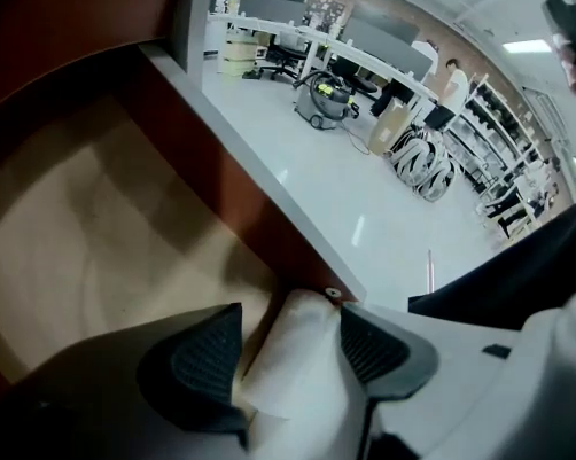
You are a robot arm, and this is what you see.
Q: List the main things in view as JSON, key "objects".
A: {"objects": ["gripper fingers", "open drawer or box", "white cylindrical object", "vacuum cleaner", "desks", "office chair", "cardboard box", "shelving", "people", "ceiling light"]}
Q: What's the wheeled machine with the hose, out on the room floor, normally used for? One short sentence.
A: It's used for vacuuming up dust and debris.
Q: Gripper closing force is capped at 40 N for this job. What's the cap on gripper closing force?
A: 40 N
Q: Judging from the image, how far is the spot at <239, 195> from the point at <191, 118> (cm)?
A: 4.5
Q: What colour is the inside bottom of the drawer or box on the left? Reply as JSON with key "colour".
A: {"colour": "tan"}
